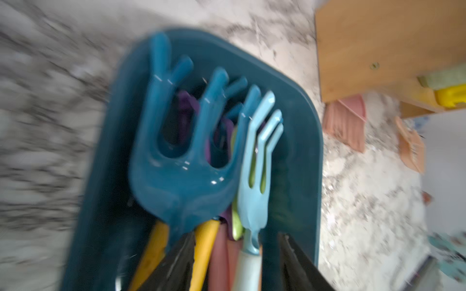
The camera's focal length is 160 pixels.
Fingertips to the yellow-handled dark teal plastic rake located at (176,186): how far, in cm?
4.6 centimeters
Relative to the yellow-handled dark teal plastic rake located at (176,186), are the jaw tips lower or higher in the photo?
Lower
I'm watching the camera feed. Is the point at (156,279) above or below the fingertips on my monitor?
Below
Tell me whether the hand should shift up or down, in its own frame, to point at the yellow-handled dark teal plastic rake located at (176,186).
Up
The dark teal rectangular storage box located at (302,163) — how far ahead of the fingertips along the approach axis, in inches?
3.2 inches
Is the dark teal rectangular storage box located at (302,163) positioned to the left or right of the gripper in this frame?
Right
